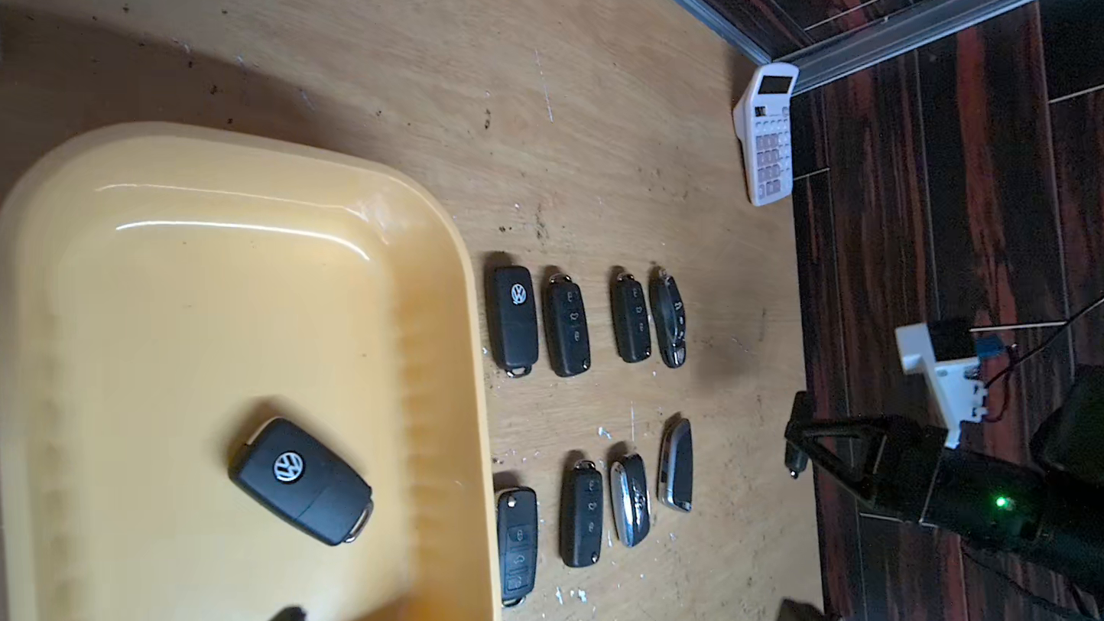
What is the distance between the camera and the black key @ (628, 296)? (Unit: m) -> Depth: 0.432 m.
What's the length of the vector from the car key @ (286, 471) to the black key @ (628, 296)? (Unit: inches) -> Approximately 11.4 in.
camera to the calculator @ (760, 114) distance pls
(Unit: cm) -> Around 62.0 cm.
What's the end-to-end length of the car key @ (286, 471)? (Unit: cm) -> 6.8 cm, roughly.
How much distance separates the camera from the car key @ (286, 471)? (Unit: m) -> Maybe 0.233 m.
